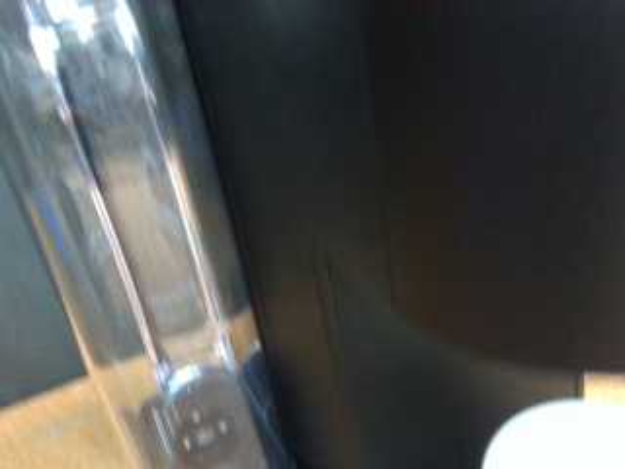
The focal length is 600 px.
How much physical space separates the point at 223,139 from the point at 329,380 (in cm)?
10.2

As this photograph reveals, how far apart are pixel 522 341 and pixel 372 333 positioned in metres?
0.081

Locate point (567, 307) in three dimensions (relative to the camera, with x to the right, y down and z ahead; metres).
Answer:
(0.045, 0.014, 0.111)

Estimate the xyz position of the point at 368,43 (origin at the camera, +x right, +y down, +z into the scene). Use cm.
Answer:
(0.9, -3.8, 11.9)

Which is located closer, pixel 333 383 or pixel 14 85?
pixel 14 85

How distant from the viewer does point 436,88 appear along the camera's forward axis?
106 millimetres

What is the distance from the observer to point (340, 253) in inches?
6.79

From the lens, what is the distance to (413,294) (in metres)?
0.138

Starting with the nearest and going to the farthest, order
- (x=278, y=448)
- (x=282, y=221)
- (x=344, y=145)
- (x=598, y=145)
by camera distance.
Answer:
(x=598, y=145), (x=344, y=145), (x=282, y=221), (x=278, y=448)

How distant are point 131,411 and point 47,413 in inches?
8.69

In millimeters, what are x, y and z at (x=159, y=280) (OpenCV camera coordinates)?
(-58, 16, 212)

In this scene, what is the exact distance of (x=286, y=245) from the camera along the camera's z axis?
21.4cm

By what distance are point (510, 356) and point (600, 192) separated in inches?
1.61

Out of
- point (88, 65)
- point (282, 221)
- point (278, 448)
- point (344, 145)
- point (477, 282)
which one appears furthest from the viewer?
point (278, 448)

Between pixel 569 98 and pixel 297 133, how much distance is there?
87 mm

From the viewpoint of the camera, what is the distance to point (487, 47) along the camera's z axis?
0.096m

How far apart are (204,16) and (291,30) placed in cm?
6.7

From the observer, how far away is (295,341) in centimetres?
24.9

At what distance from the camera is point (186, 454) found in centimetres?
28.3

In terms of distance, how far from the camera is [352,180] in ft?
0.484

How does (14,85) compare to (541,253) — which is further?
(14,85)

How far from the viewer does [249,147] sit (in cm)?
21.1
